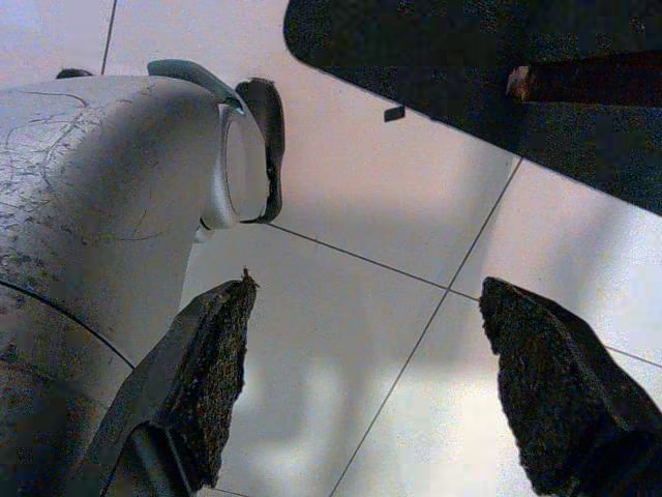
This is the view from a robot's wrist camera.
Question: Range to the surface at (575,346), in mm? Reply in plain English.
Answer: 79 millimeters, roughly.

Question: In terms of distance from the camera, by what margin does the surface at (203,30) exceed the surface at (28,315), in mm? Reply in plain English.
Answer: My estimate is 455 millimeters.

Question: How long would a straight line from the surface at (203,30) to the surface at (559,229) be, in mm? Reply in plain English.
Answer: ~595 millimeters

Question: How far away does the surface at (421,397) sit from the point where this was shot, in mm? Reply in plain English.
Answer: Close to 761 millimeters.

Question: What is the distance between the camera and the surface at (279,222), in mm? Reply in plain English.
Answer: 633 millimeters, roughly.

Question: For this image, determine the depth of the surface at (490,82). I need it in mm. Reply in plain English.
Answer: The depth is 577 millimeters.

